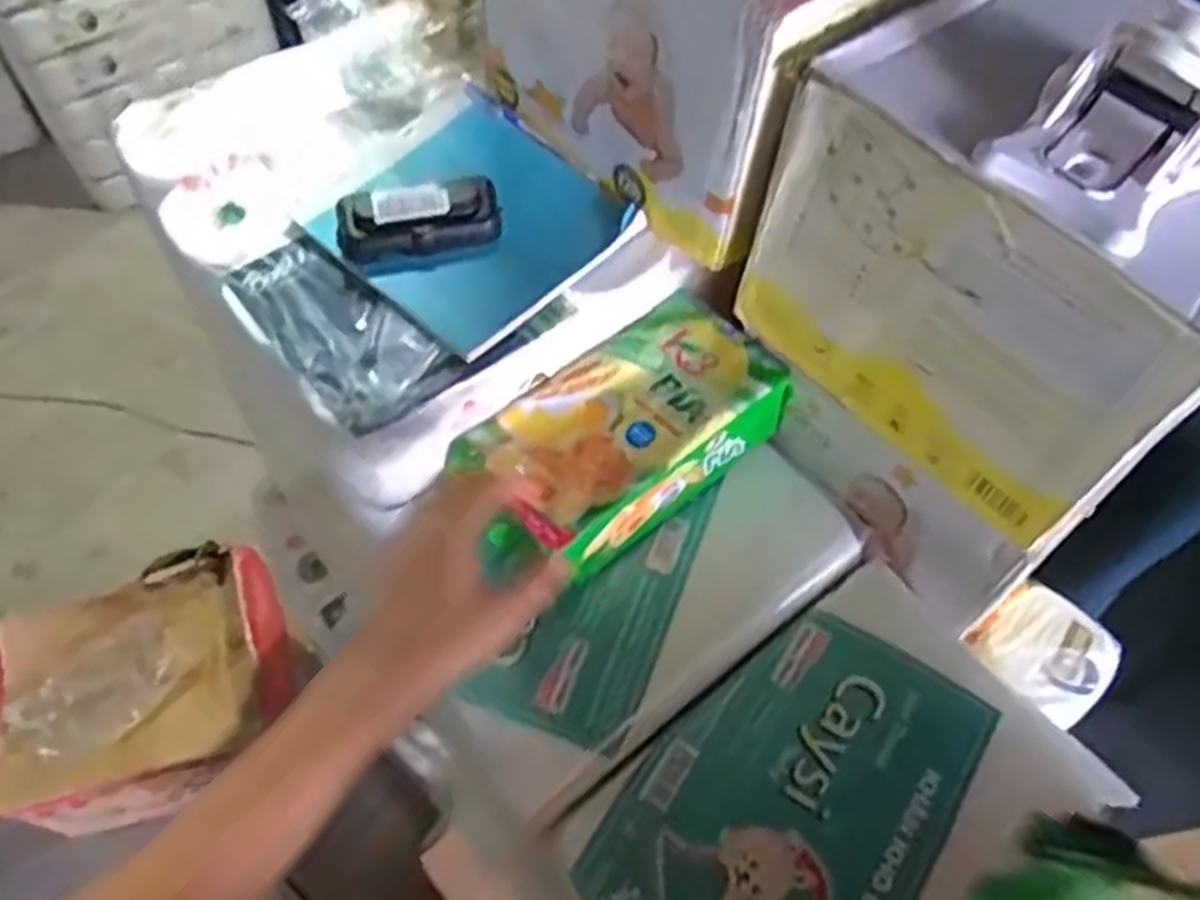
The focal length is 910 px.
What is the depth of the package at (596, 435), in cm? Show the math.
Edge pixels: (483, 565), (786, 367)
Actual size ≈ 25.0 cm
Apparent size = √((786 − 483)² + (565 − 367)²) = 362 px
Distance from the camera = focal length × actual size / apparent size = 910 × 25.0 / 362 = 62.8 cm
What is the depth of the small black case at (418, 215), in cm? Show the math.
Edge pixels: (336, 233), (500, 209)
Actual size ≈ 11.1 cm
Apparent size = √((500 − 336)² + (233 − 209)²) = 166 px
Distance from the camera = focal length × actual size / apparent size = 910 × 11.1 / 166 = 60.8 cm
